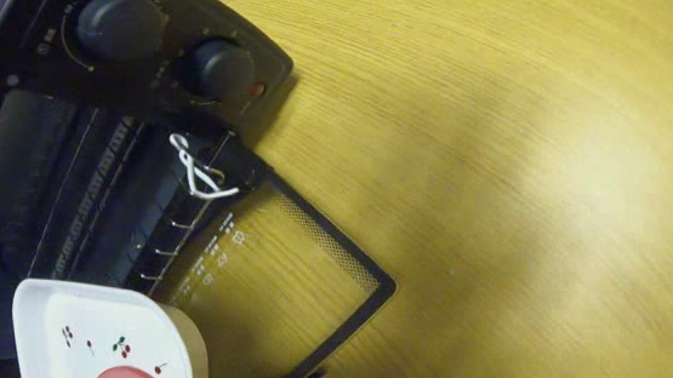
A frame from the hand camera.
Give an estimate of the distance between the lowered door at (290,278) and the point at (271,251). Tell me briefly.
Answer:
The distance is about 2.4 centimeters.
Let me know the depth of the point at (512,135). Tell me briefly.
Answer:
The depth is 20.9 centimeters.
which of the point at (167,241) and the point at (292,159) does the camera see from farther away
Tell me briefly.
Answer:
The point at (292,159) is deeper.
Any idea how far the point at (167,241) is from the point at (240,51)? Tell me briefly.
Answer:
I get 13.7 centimeters.
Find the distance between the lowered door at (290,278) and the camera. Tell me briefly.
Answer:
Roughly 24.6 centimeters from the viewpoint.
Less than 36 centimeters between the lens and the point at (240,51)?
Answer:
Yes.
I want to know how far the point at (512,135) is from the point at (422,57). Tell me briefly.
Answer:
Around 7.6 centimeters, point to point.
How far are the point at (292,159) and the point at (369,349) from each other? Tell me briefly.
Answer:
Roughly 14.7 centimeters.
